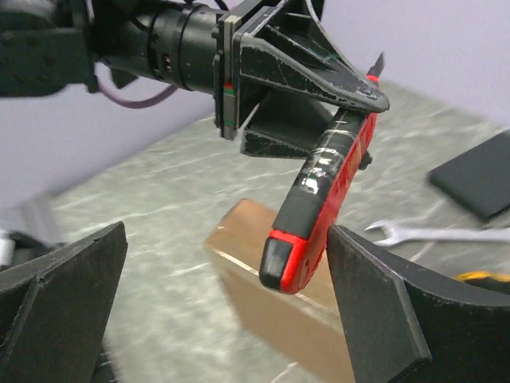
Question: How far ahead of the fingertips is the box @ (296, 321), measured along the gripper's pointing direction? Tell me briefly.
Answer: Approx. 2.0 cm.

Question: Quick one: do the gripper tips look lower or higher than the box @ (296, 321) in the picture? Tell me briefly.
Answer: In the picture, the gripper tips appear higher than the box @ (296, 321).

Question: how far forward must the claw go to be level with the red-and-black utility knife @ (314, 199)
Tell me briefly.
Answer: Approximately 0.9 cm.

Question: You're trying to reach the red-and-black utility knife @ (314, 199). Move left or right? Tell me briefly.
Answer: Right, that's it.

